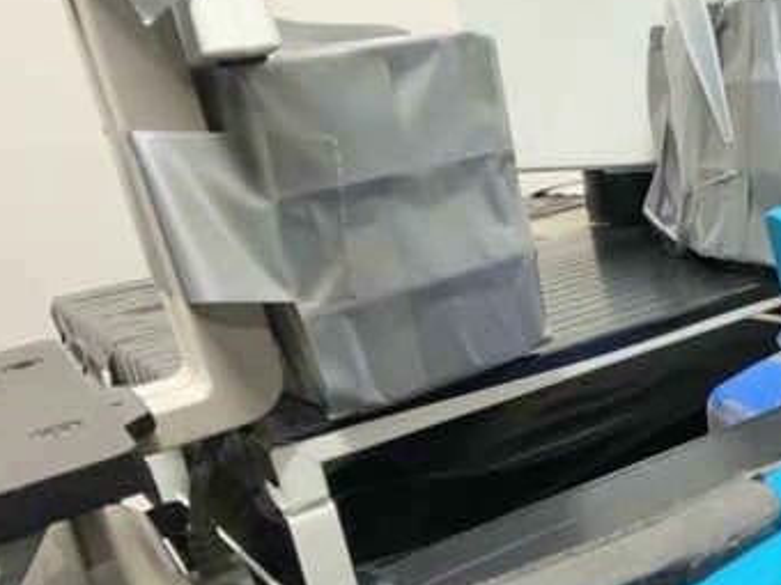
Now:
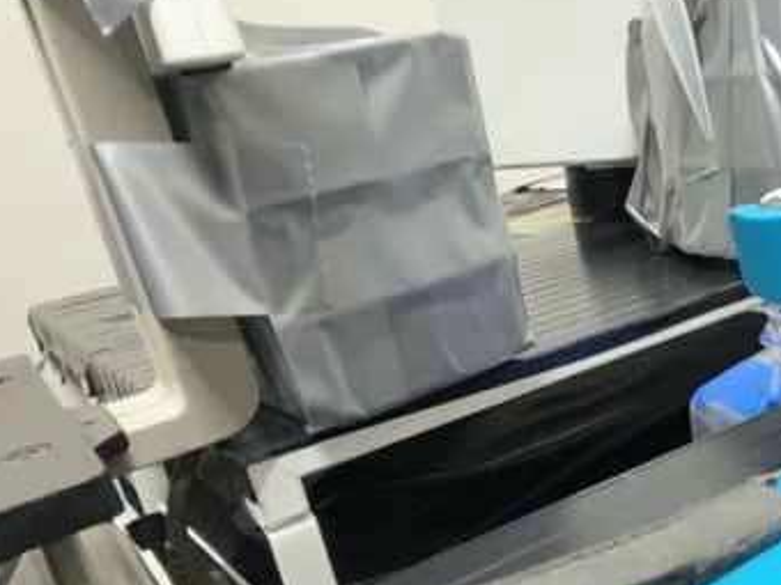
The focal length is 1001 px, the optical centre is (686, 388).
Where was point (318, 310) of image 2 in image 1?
[343, 300]
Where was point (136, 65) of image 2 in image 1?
[174, 55]
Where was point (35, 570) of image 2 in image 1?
[60, 544]
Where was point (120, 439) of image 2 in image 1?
[148, 419]
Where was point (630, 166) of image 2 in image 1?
[648, 170]
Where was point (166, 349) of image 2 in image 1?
[194, 334]
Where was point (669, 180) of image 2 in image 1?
[687, 183]
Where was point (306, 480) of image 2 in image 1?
[327, 466]
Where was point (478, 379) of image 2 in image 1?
[496, 372]
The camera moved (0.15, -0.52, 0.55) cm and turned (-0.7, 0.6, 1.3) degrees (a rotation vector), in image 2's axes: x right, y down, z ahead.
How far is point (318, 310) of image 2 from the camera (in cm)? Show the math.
In image 1: (343, 300)
Lens distortion: small
Without the rotation = (343, 300) rotated by (0.7, -0.6, -1.3) degrees = (329, 295)
Shift in y = 295 - 310 = -15 px
Pixels from centre = 295 - 388 = -93 px
Depth = (focal length × move down - pixels from centre × move ahead) / shift = (1001 × (-0.52) - (-93) × 0.55) / (-15) = (-520.52 - (-51.15)) / (-15) = -469.37 / (-15) = 31.3 cm
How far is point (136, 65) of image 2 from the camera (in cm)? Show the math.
In image 1: (174, 55)
Lens distortion: small
Without the rotation = (174, 55) rotated by (0.7, -0.6, -1.3) degrees = (151, 51)
Shift in x = 151 - 136 = 15 px
Pixels from centre = 151 - 686 = -535 px
Depth = (focal length × move right - pixels from centre × move ahead) / shift = (1001 × 0.15 - (-535) × 0.55) / 15 = (150.15 - (-294.25)) / 15 = 444.4 / 15 = 29.6 cm
